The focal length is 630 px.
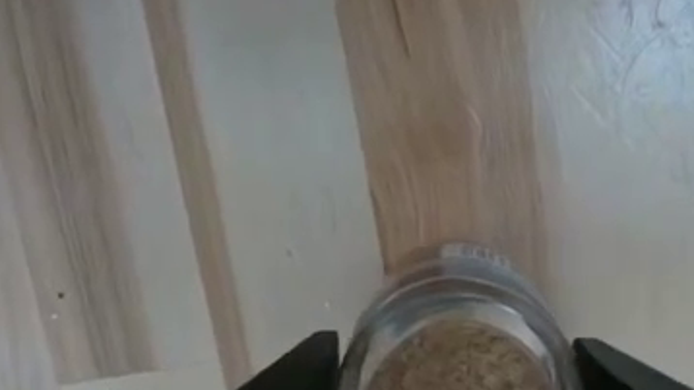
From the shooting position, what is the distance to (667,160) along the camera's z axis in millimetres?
132

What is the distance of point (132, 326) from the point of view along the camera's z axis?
156 millimetres

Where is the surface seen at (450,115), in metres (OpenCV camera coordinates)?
(0.023, -0.017, 0.140)

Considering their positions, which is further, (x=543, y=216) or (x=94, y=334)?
(x=94, y=334)

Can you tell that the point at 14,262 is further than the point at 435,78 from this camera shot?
Yes

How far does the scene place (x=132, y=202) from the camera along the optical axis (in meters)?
0.154

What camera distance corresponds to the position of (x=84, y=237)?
0.157 m

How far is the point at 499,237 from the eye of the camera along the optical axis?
5.48 inches

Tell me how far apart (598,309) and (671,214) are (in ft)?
0.086

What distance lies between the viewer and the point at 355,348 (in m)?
0.092

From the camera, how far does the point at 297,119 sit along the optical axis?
146mm

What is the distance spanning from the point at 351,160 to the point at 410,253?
25 millimetres

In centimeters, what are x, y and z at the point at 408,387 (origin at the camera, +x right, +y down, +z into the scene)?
(0.9, 2.7, 8.6)

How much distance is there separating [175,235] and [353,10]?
0.217 feet

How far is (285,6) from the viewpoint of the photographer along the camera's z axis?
0.145 m

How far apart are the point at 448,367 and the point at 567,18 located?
85 mm

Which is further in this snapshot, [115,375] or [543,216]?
[115,375]

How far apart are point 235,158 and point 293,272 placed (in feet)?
0.097

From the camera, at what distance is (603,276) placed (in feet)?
0.444

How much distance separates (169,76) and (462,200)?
0.239 ft

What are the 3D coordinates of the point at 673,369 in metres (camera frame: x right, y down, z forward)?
(0.074, 0.039, 0.134)
